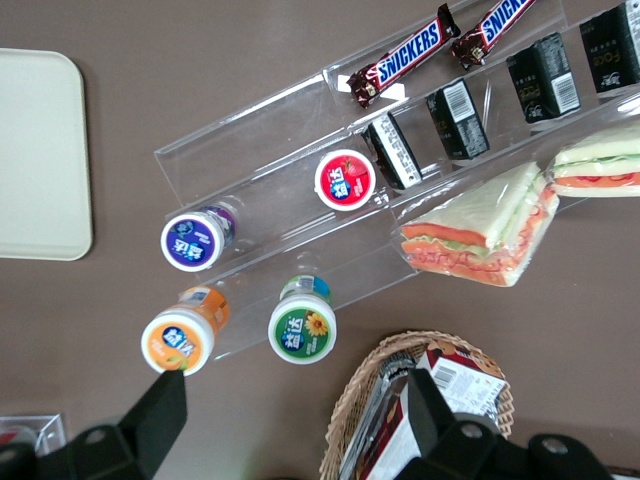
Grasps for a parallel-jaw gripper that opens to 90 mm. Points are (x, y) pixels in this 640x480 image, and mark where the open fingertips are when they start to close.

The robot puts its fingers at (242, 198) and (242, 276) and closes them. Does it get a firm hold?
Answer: No

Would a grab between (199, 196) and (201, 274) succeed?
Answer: Yes

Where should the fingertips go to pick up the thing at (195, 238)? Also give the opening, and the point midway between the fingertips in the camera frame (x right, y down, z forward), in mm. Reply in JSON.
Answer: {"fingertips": [[180, 204], [221, 269]], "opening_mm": 77, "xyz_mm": [-123, -3, 385]}

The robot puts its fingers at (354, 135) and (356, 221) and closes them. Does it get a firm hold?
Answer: Yes

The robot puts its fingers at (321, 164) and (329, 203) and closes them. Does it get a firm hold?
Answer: No

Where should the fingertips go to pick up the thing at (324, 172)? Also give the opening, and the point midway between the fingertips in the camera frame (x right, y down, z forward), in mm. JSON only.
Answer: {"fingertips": [[322, 211], [366, 146]], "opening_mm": 76, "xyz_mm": [19, -60, 377]}

